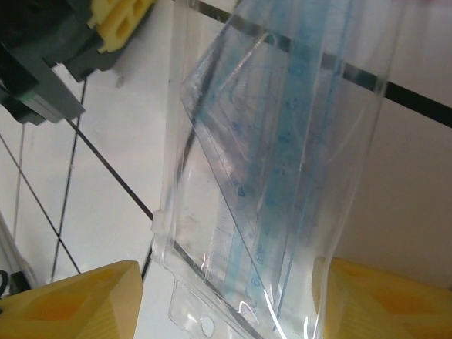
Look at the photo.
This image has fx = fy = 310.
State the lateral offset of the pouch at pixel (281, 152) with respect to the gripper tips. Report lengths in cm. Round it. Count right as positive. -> +2
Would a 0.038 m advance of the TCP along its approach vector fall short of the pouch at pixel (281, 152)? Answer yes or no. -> no
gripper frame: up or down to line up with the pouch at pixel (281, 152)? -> up
